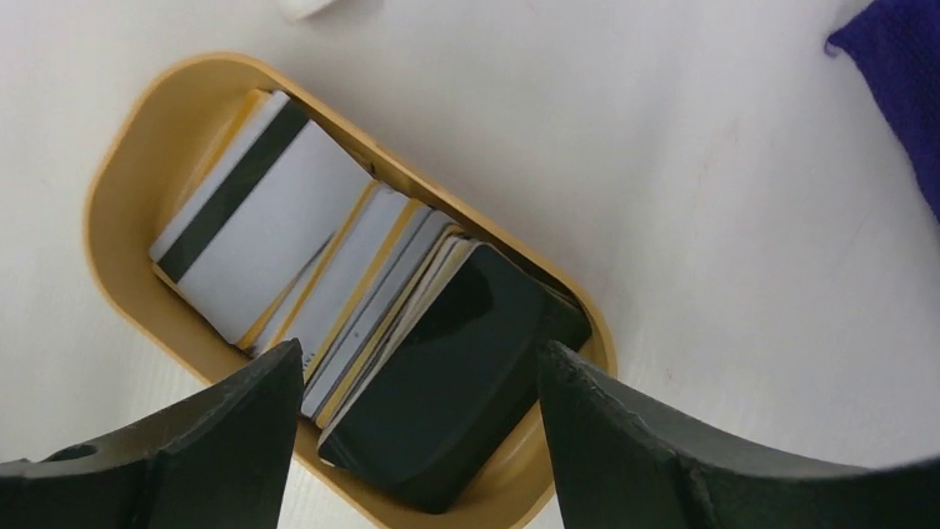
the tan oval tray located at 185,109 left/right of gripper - left
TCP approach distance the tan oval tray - 95 millimeters
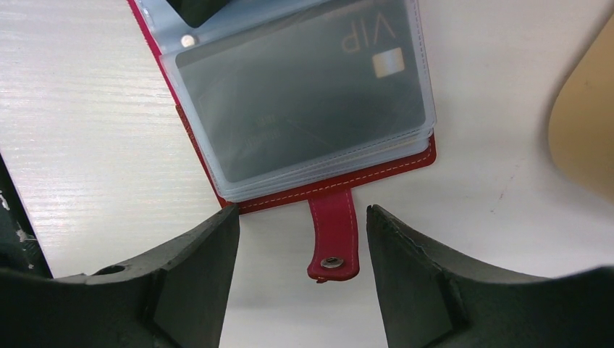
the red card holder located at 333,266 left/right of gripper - right
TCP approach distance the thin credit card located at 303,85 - 19 millimeters
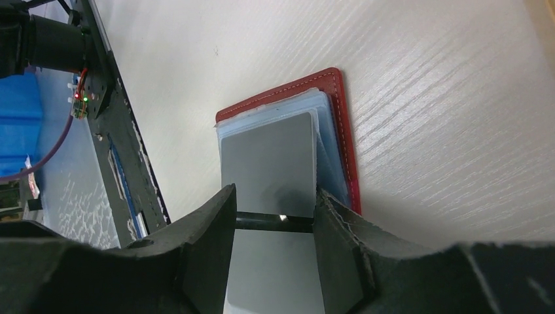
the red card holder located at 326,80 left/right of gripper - right
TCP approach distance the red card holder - 44 millimeters
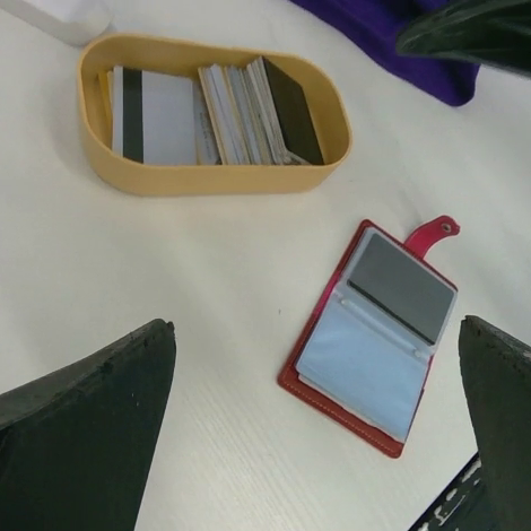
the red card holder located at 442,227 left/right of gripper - right
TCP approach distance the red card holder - 201 millimeters
